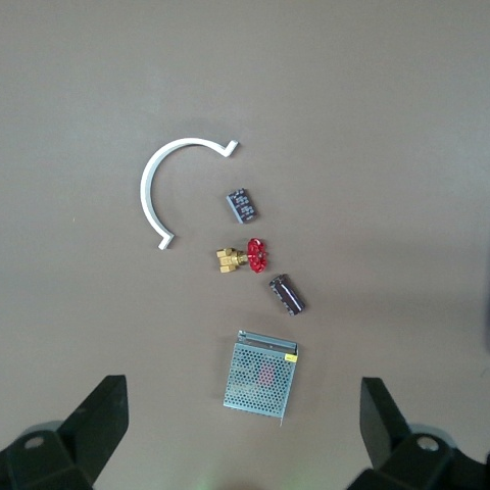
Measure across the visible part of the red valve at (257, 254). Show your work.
True size ≈ 5.0 cm
Edges: (257, 239), (257, 273)
Size in pixels = 273 − 239 = 34 px
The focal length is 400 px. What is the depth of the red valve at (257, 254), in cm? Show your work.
Distance = focal length × true size / size in pixels = 400 × 5.0 / 34 = 58.8 cm
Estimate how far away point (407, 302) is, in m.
0.626
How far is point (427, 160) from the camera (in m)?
0.590
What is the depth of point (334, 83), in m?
0.579
